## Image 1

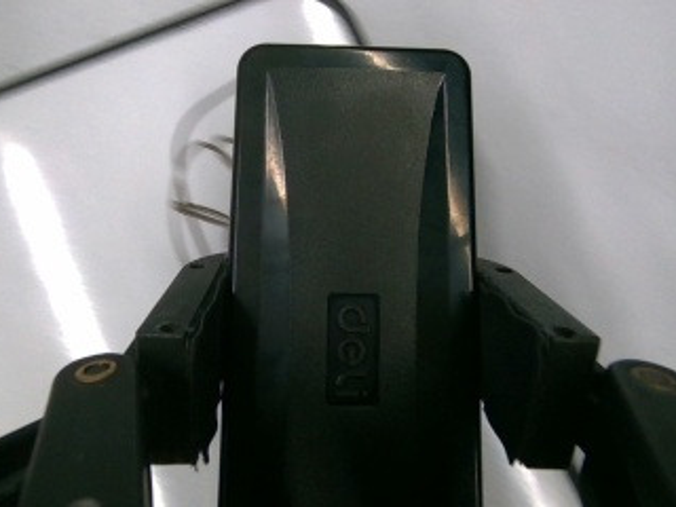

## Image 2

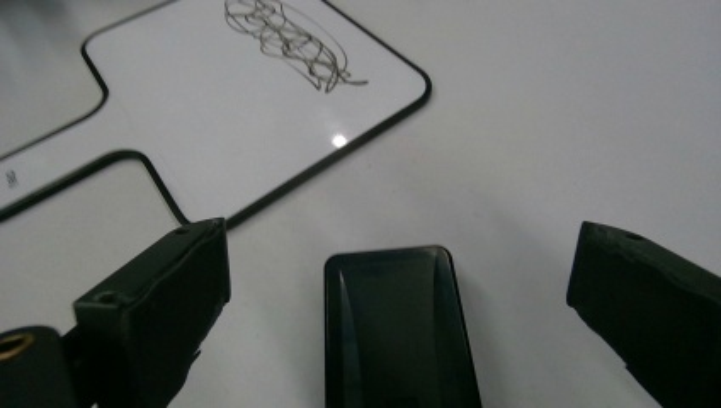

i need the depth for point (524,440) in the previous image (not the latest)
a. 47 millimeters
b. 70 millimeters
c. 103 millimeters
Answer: b.
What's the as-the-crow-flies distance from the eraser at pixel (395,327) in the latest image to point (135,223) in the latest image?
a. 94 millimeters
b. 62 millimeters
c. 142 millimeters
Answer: c.
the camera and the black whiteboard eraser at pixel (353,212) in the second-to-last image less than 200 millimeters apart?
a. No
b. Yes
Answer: b.
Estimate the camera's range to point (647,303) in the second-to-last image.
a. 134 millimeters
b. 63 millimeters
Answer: a.
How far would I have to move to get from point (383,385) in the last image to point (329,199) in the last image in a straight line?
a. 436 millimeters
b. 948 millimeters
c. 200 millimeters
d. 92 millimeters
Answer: d.
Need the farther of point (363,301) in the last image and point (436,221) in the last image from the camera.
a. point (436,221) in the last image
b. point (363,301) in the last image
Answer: a.
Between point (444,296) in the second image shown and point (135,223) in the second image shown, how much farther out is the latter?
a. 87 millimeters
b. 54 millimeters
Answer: b.
